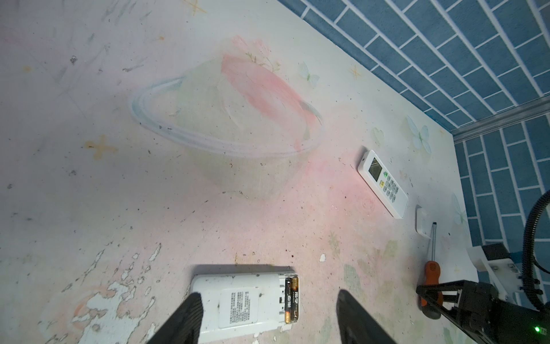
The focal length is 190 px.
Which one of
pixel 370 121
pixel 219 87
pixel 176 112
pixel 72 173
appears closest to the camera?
pixel 72 173

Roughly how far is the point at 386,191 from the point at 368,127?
0.432 ft

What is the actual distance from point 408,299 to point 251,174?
1.185 ft

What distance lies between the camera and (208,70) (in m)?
0.254

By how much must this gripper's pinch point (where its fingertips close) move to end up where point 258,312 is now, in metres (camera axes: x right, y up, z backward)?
(-0.009, -0.073, -0.111)

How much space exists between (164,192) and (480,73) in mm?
717

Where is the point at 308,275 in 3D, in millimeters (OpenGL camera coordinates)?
(55, -111, -262)

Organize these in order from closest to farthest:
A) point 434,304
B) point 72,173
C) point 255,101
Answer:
point 72,173 < point 255,101 < point 434,304

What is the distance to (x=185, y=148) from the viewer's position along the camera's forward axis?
21.9cm

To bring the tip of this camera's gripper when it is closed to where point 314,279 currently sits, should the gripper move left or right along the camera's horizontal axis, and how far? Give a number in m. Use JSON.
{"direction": "right", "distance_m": 0.065}

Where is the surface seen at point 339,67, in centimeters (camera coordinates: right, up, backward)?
(14.9, 23.1, -39.7)

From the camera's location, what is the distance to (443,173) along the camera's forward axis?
0.535 metres

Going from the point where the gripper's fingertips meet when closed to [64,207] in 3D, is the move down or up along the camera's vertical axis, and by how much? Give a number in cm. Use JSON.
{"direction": "up", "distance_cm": 3.6}

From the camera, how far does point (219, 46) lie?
268mm

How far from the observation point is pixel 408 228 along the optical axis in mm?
397

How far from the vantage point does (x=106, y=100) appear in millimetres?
193

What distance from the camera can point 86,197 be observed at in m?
0.171

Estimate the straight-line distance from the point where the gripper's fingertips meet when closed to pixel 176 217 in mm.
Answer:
144

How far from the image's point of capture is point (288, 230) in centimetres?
26.2

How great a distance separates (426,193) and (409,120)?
0.180m

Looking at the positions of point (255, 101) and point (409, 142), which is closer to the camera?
point (255, 101)

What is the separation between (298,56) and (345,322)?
378 mm

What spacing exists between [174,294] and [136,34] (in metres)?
0.268

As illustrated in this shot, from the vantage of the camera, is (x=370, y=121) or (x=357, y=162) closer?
(x=357, y=162)

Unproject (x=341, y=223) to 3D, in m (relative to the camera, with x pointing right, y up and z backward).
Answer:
(0.118, -0.054, -0.310)

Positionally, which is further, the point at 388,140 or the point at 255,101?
the point at 388,140

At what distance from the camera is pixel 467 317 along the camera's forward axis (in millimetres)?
281
